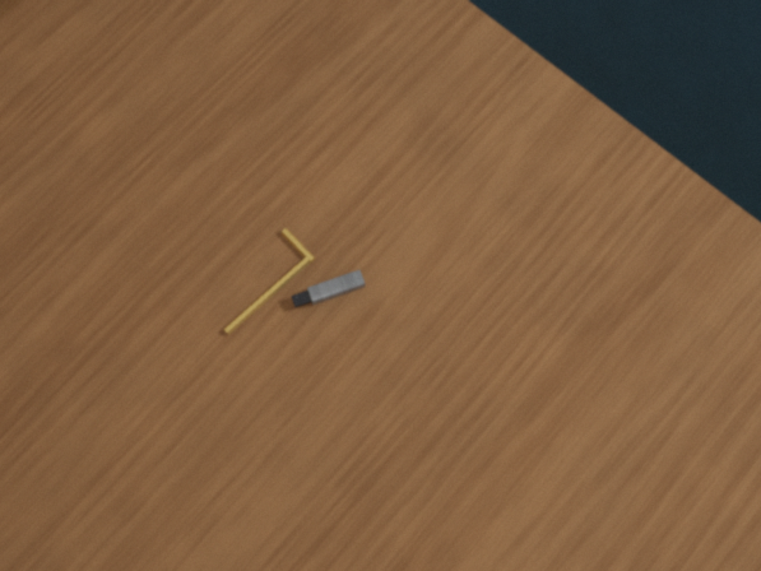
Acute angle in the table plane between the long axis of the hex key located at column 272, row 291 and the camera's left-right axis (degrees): 44
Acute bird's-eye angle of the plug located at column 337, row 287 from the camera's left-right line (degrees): 20
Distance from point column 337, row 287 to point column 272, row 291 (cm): 4.5
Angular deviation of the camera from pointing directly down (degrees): 15
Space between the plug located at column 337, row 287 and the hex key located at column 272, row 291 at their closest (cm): 1.0
